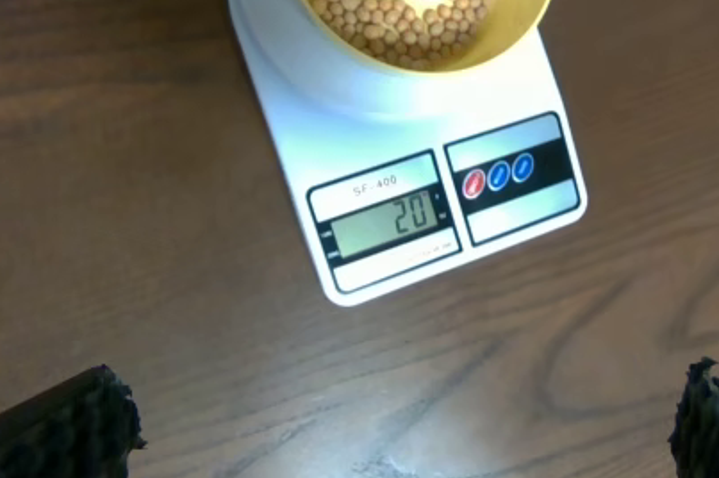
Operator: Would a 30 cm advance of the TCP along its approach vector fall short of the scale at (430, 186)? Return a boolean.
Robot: false
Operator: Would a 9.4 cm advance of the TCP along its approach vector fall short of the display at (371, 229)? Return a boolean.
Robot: true
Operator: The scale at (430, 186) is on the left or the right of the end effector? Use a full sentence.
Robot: To grasp the scale at (430, 186), the jaws have to slide right.
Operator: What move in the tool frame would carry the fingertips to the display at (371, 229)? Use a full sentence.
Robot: The fingertips will meet the display at (371, 229) after a gripper-frame move of 0.7 in left, 2.6 in down and 7.2 in forward.
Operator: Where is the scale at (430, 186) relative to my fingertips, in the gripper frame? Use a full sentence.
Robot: The hand-frame displacement from the fingertips to the scale at (430, 186) is 0.4 in right, 1.9 in down and 7.8 in forward.
